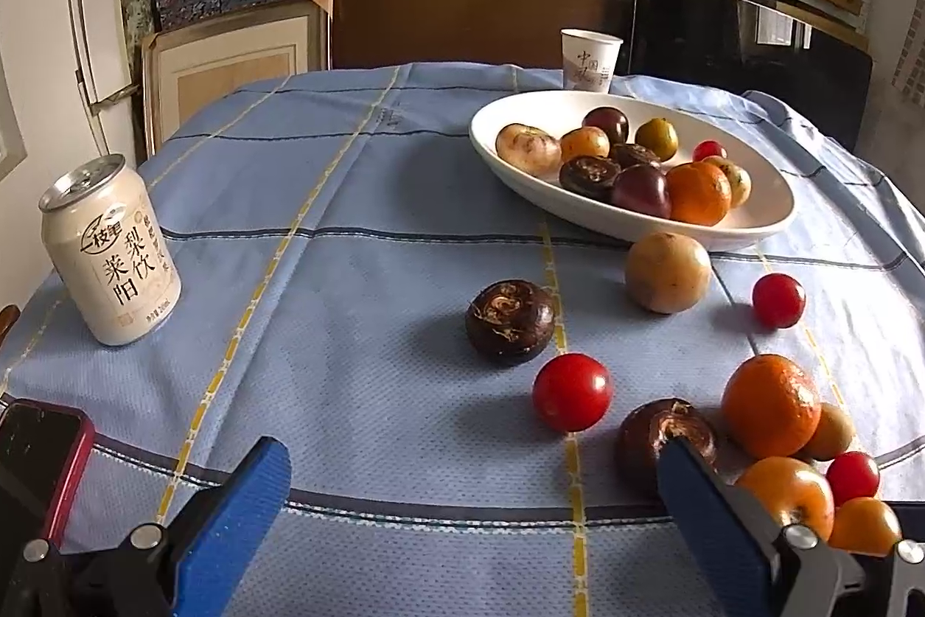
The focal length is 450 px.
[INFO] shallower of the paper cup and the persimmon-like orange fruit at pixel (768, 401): The persimmon-like orange fruit.
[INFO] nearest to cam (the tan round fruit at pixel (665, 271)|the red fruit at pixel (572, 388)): The red fruit.
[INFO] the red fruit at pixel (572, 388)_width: 30 millimeters.
